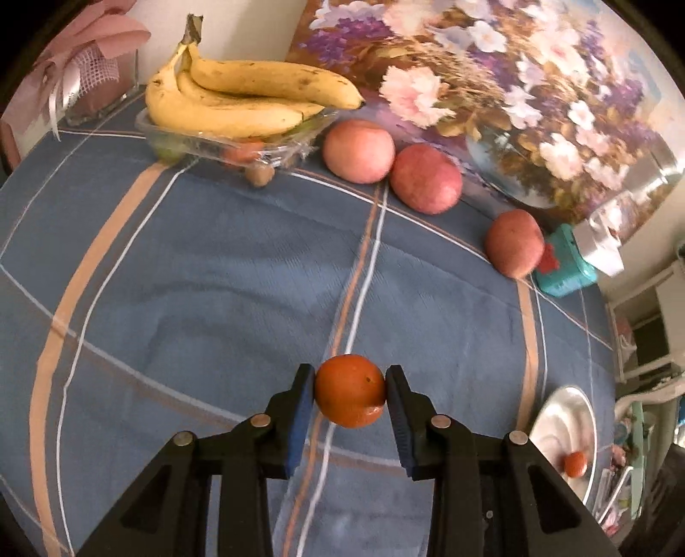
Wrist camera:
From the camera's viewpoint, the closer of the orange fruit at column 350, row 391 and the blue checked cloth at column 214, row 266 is the orange fruit.
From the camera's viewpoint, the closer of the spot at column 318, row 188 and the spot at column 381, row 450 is the spot at column 381, row 450.
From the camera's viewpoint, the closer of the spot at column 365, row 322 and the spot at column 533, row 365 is the spot at column 365, row 322.
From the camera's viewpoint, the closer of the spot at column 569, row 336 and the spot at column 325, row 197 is the spot at column 325, row 197.
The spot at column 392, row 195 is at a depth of 26.8 cm.
